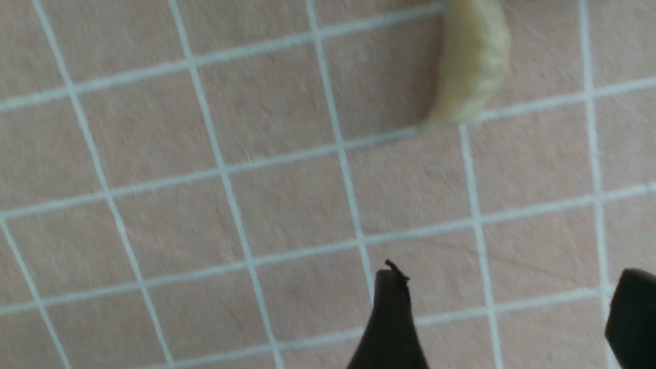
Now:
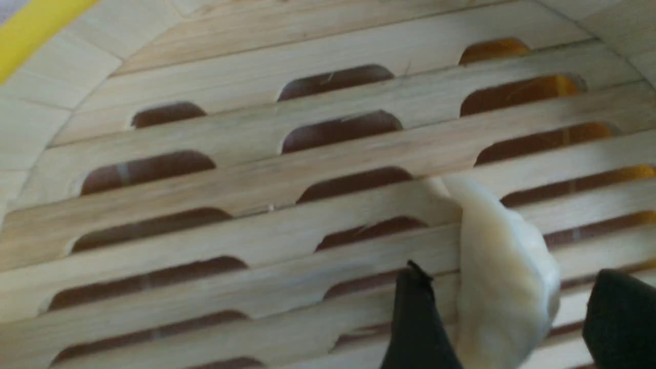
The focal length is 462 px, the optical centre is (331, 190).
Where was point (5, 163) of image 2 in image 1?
out of view
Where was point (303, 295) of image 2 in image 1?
out of view
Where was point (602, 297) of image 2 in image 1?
on the gripper
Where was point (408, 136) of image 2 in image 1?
out of view
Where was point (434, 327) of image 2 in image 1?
on the gripper
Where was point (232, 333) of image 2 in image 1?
out of view
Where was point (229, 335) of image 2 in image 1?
out of view
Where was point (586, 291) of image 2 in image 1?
on the gripper
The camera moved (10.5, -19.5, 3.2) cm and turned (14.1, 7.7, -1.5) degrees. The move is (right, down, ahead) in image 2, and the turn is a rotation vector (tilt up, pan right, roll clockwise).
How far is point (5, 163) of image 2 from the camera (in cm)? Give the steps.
Match in image 1: out of view, so can't triangulate
Estimated depth ≈ 11.2 cm
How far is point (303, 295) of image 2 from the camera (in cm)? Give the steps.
Match in image 1: out of view, so can't triangulate
Estimated depth ≈ 12.7 cm
